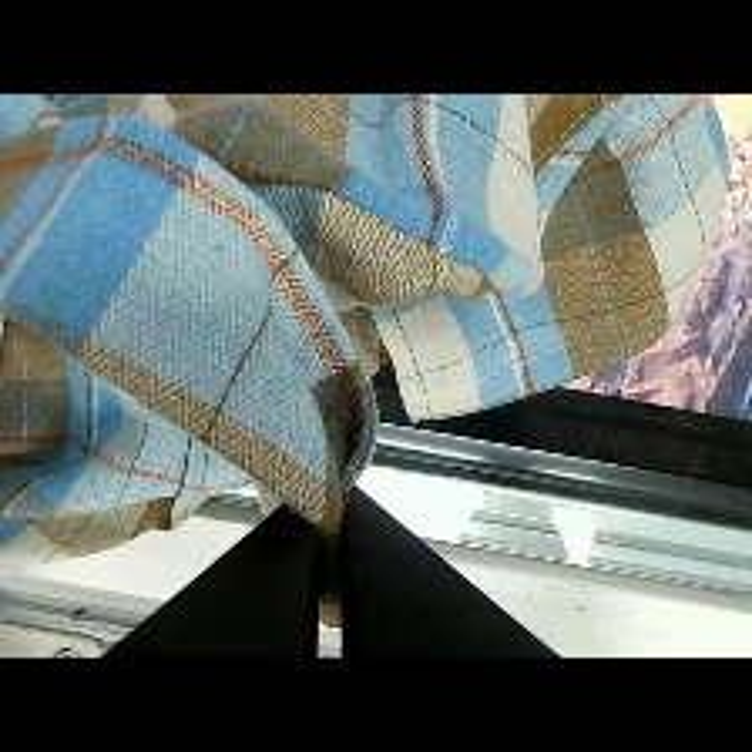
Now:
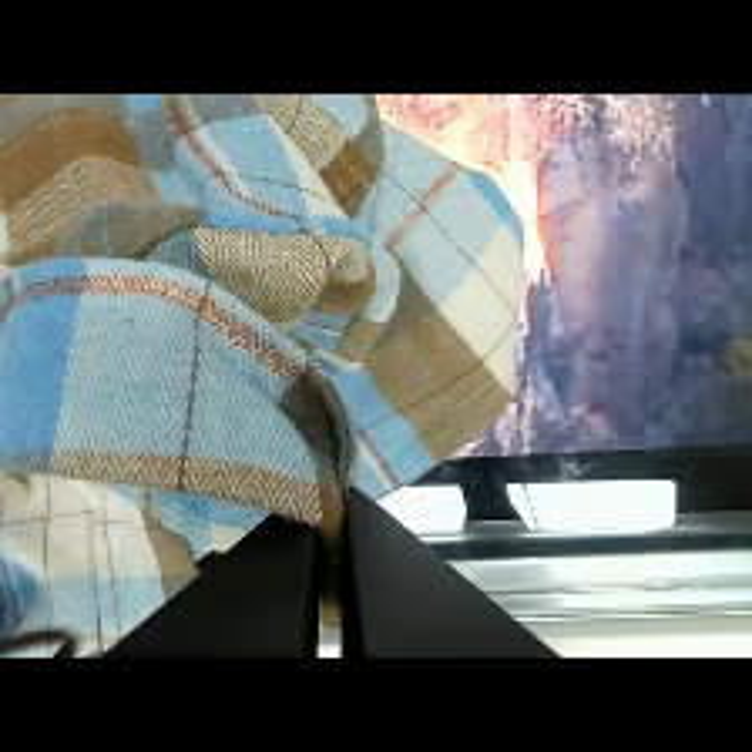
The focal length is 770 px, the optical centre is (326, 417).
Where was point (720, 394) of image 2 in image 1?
out of view
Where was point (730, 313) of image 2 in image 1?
out of view
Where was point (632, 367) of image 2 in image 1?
out of view
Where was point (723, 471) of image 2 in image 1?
out of view
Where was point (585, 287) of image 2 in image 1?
out of view
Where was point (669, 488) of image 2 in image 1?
out of view
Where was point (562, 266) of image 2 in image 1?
out of view
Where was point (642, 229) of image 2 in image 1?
out of view
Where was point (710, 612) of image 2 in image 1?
out of view
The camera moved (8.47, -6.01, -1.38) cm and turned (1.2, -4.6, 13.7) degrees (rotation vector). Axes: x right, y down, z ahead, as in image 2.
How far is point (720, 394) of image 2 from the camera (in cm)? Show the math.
In image 1: out of view, so can't triangulate
Depth ≈ 36.0 cm
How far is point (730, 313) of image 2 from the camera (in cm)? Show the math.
In image 1: out of view, so can't triangulate
Depth ≈ 34.6 cm
